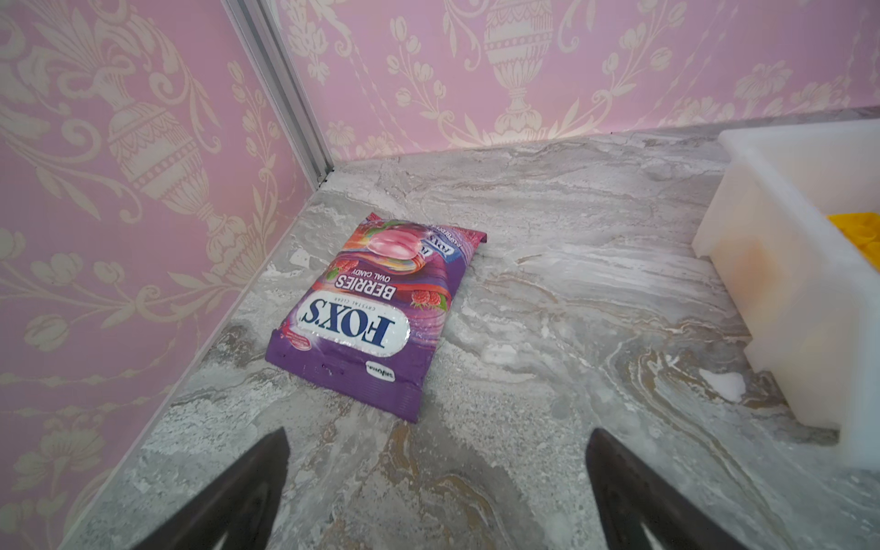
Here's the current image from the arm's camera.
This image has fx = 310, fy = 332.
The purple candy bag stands 34 mm high.
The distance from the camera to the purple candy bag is 219 mm.
